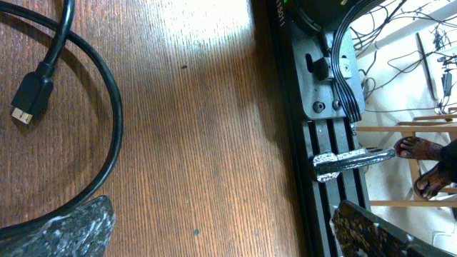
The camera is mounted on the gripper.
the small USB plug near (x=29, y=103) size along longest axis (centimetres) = 2.8
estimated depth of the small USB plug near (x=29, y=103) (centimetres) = 12.6
